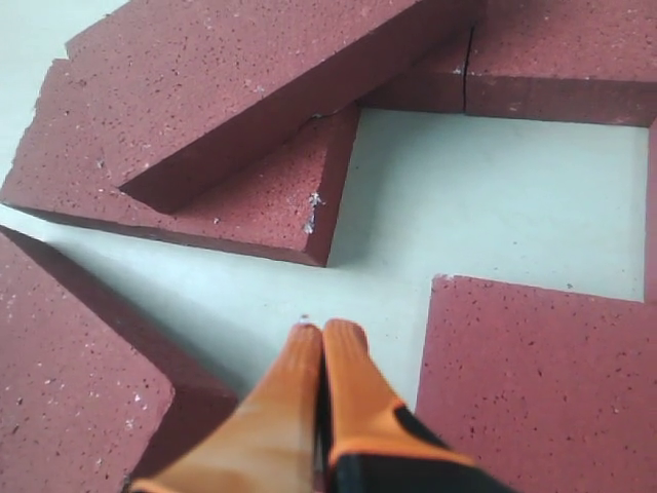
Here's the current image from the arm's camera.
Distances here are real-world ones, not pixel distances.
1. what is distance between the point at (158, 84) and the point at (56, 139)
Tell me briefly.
4.9 inches or so.
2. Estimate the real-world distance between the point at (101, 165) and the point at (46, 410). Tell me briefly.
approx 6.5 inches
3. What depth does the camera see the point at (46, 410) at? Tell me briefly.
The camera is 10.5 inches from the point at (46, 410).
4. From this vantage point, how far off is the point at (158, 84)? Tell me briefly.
The camera is 11.6 inches from the point at (158, 84).
